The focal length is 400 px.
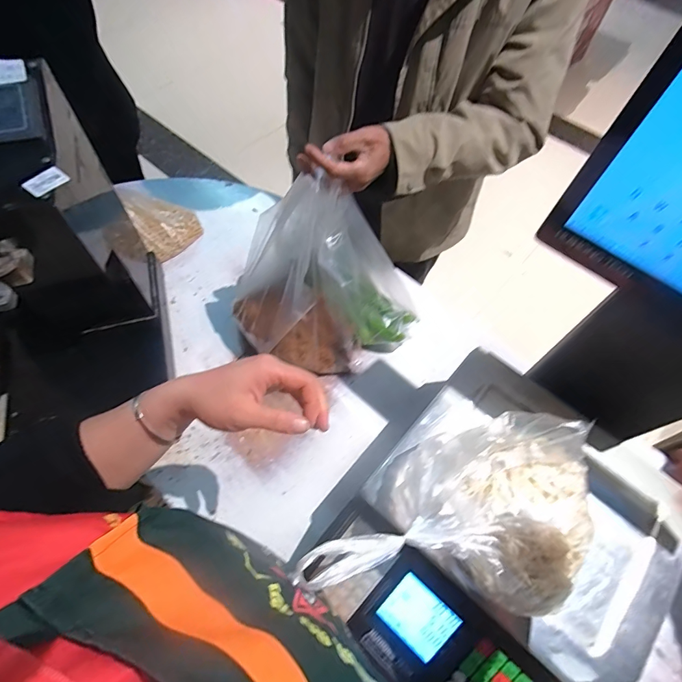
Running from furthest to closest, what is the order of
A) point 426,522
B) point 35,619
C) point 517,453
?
point 517,453, point 426,522, point 35,619

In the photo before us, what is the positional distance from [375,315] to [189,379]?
1.355ft

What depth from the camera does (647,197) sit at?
34.5 centimetres

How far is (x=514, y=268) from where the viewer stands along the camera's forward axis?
187.9 centimetres

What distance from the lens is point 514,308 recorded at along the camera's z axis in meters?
1.795

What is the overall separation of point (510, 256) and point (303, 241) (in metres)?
1.576

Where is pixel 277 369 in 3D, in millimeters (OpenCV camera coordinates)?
(-56, 25, 350)

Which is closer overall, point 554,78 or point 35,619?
point 35,619

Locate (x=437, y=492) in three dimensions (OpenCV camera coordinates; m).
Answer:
(0.105, 0.165, 0.437)

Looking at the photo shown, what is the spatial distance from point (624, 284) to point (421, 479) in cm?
32.6

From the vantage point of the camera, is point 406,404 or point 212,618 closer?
point 212,618

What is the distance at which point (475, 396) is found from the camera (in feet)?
1.907

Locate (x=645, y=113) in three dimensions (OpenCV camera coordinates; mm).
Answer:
(243, -181, 320)

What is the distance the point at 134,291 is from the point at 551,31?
2.336 ft

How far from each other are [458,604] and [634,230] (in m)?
0.458

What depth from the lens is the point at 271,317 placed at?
66.2cm

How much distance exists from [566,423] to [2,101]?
2.430ft

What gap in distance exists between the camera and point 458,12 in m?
0.526

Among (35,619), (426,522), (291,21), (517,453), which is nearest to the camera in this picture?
(35,619)

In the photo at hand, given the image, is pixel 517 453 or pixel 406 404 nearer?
pixel 517 453

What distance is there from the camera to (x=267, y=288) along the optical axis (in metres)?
0.671

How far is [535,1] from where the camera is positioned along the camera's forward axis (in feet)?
1.703

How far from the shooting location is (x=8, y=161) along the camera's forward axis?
1.463 feet
